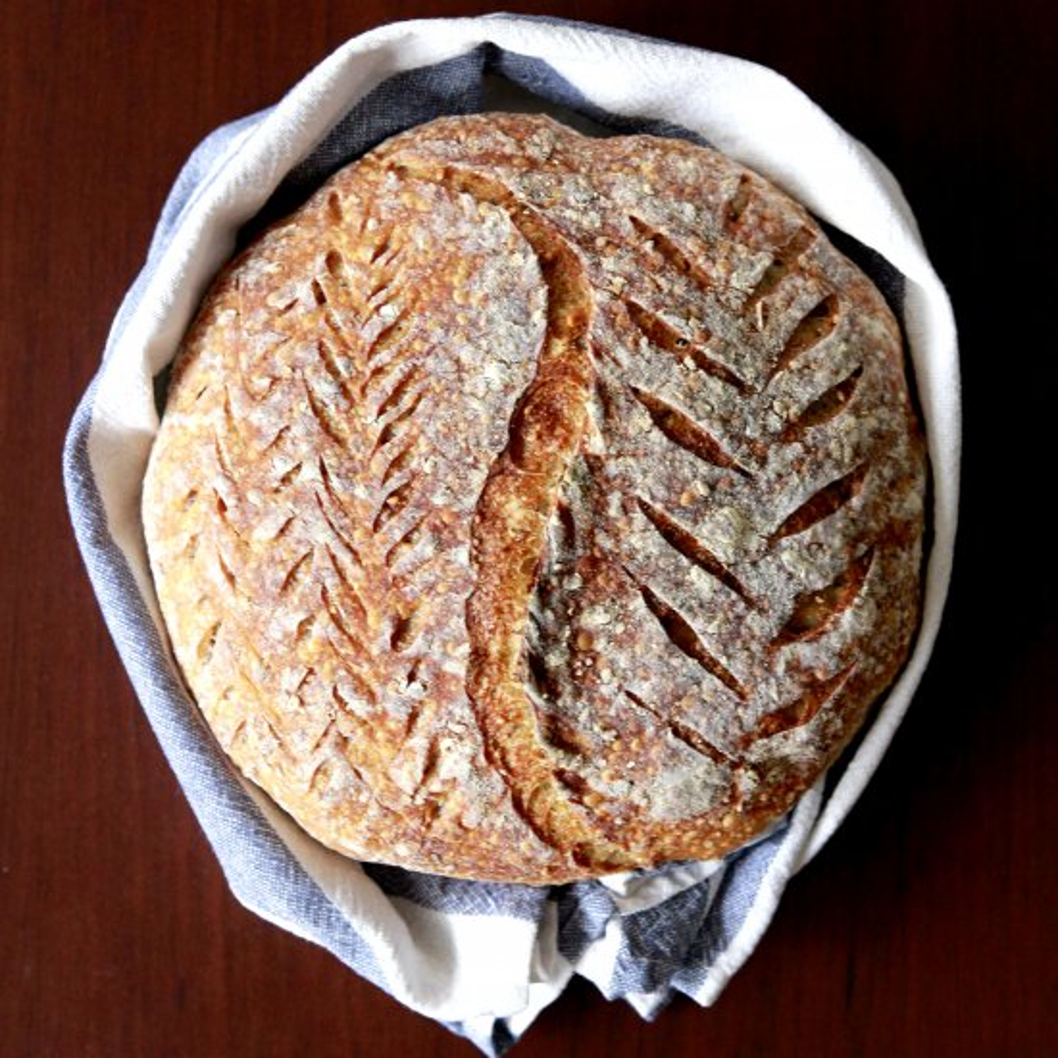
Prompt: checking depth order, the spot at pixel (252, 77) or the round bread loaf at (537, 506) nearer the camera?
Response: round bread loaf at (537, 506)

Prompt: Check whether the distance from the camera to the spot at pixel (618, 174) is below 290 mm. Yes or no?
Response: no

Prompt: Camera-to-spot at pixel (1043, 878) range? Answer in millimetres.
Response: 720

